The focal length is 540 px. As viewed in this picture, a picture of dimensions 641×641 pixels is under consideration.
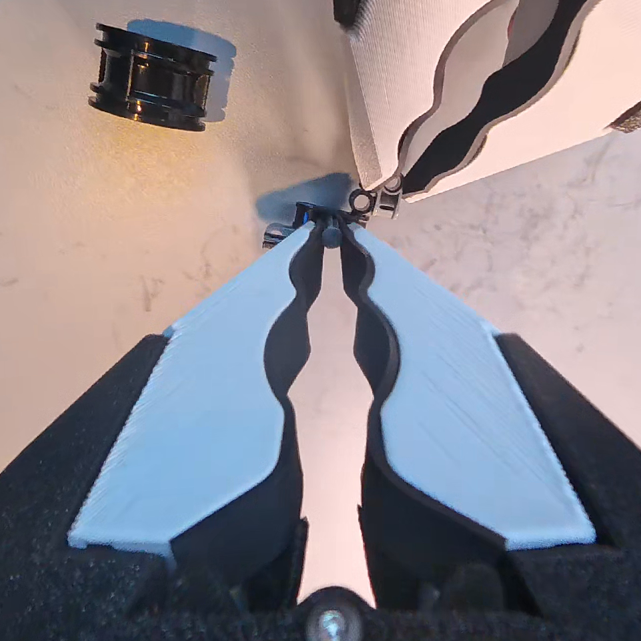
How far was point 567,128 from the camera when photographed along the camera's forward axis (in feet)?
0.374

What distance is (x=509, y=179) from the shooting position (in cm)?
17.3

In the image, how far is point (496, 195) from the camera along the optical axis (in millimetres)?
175

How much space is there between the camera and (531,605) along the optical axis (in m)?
0.060

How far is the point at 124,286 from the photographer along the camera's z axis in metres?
0.182

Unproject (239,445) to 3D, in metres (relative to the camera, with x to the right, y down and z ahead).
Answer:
(-0.011, 0.017, 0.077)

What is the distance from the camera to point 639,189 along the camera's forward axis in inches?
6.96

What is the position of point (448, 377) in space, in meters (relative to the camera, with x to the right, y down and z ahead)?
(0.021, 0.009, 0.087)

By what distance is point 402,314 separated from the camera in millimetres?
101

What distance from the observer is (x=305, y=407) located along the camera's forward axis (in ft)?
0.673

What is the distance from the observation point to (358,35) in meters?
0.101

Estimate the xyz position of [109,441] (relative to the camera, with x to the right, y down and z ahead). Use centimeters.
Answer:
(-2.9, 1.6, 7.8)
